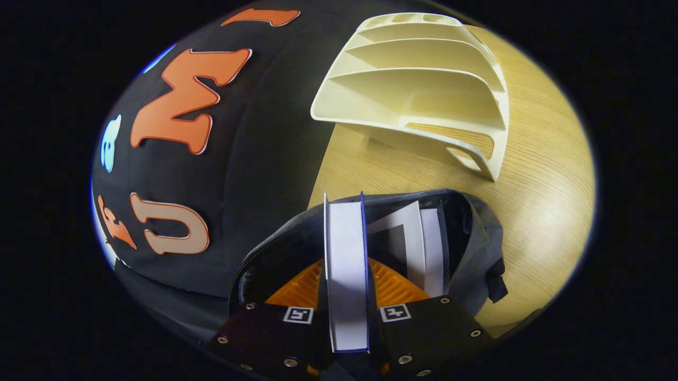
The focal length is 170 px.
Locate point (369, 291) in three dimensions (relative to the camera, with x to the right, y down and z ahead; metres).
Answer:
(0.020, 0.074, 0.095)

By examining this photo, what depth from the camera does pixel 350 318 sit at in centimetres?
9.7

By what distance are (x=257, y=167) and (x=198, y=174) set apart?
0.594ft

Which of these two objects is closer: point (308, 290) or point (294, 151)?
point (308, 290)

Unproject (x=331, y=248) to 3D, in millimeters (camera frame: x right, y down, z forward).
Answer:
(-7, 49, 130)

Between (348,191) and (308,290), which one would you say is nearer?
(308,290)

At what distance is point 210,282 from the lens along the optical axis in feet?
1.468

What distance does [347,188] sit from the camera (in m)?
0.420

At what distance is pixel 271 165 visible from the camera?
0.465 metres

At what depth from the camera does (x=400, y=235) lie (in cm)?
14.4

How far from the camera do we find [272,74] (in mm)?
323

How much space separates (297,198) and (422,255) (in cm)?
49.6

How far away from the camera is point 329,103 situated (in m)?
0.229

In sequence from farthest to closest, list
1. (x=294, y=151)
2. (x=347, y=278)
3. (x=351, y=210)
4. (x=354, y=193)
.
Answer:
(x=294, y=151), (x=354, y=193), (x=351, y=210), (x=347, y=278)

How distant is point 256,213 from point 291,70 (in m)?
0.505

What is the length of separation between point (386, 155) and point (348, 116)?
0.123 meters

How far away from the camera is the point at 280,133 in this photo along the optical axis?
1.417 feet
